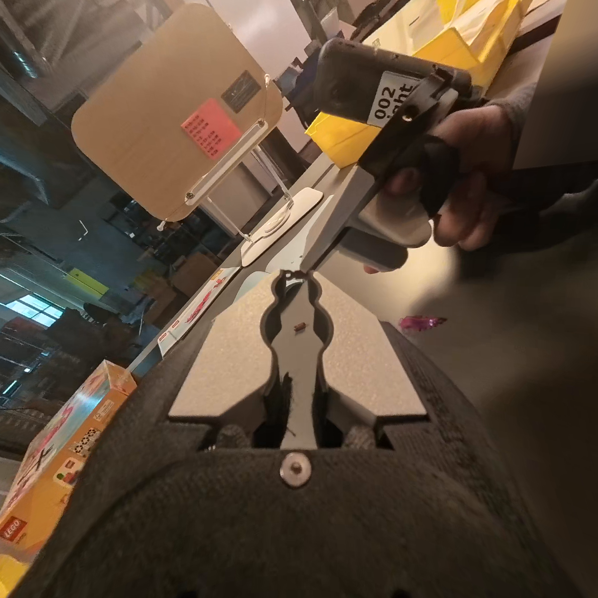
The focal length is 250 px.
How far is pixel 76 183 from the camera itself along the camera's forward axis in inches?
154.74

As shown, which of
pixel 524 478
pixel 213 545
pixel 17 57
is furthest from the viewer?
pixel 17 57

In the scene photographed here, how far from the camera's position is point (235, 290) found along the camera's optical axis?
0.49 m

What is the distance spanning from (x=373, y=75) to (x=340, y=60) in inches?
1.02

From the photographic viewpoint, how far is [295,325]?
289mm

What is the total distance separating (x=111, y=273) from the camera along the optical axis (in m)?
4.55

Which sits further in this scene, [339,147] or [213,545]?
[339,147]

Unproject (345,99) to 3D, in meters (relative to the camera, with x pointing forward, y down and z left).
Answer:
(0.200, -0.159, -0.037)

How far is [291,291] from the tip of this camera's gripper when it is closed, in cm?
19.0

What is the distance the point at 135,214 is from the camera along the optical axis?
14.241 feet

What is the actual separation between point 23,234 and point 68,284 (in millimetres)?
985

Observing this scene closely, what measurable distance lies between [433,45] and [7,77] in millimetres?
3510

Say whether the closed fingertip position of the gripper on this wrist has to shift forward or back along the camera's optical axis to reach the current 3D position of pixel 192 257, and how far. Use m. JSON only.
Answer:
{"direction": "forward", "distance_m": 2.772}

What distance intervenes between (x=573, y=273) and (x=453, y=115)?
0.381ft

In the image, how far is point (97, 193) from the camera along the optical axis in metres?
4.16

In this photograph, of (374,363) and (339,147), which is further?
(339,147)

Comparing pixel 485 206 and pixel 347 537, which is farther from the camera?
pixel 485 206

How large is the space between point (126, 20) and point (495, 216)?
476.6 centimetres

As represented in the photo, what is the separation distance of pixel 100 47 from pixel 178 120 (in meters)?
4.07

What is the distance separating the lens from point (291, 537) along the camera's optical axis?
4.2 cm

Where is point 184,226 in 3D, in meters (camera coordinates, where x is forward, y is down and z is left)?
(4.263, -1.236, 1.945)

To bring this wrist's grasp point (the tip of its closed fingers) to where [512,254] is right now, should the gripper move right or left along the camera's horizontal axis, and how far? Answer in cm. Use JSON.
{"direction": "right", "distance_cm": 15.0}

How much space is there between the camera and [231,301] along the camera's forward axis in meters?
0.47

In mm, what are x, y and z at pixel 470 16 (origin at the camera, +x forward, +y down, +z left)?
(352, -396, -240)

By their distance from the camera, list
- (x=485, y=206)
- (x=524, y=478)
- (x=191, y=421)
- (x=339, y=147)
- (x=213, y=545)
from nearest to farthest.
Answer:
(x=213, y=545) < (x=191, y=421) < (x=524, y=478) < (x=485, y=206) < (x=339, y=147)

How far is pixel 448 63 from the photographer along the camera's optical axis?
12.03 inches

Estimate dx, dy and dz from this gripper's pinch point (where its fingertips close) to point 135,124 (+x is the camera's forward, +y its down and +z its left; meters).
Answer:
(0.297, -0.298, 0.293)
